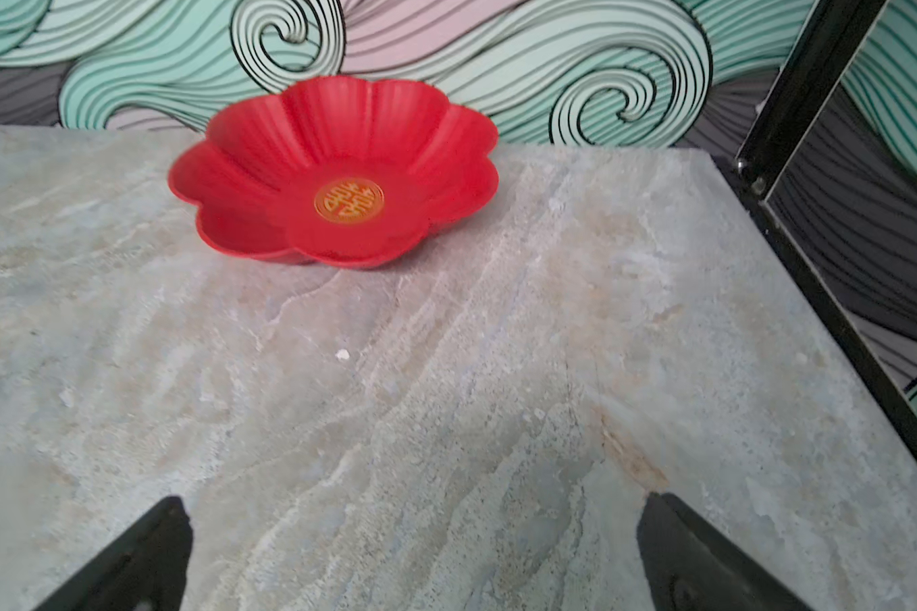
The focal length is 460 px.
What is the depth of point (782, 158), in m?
0.422
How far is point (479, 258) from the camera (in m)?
0.369
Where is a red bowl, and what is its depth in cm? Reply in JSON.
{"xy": [330, 171], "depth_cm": 43.1}
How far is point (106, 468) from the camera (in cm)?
24.2
